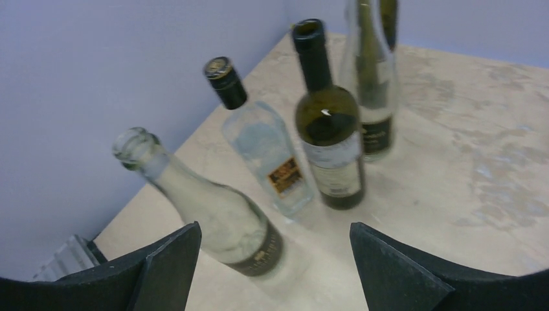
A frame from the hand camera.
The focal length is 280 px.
**Say the depth of the surface at (89, 262). Give it in cm. Return JSON.**
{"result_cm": 52.6}

**Estimate how far from the lens the surface at (234, 287) is. Give it in cm. Return JSON.**
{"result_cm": 42.6}

**Work out which of the surface at (135, 272) and the surface at (234, 289) is closer to the camera. Return JSON.**
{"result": "surface at (135, 272)"}

**The surface at (509, 224) closer than 20 centimetres to the lens? Return JSON.**
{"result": false}

